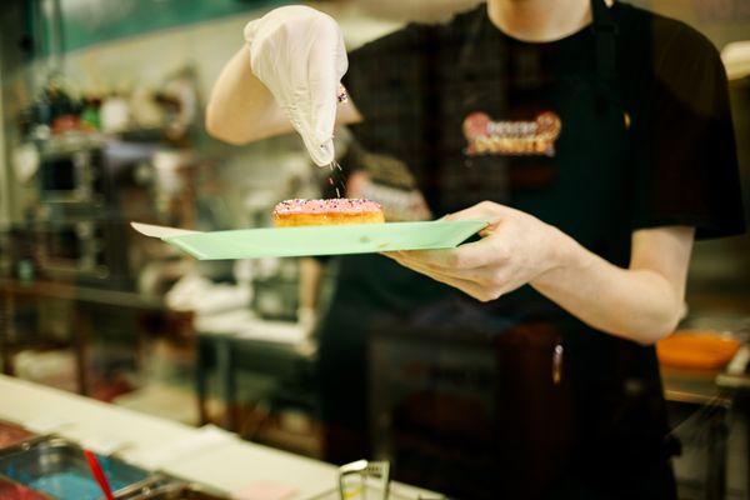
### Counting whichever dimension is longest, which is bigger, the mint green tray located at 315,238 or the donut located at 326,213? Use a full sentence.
Looking at the mint green tray located at 315,238 and the donut located at 326,213, the one that is larger in reality is the mint green tray.

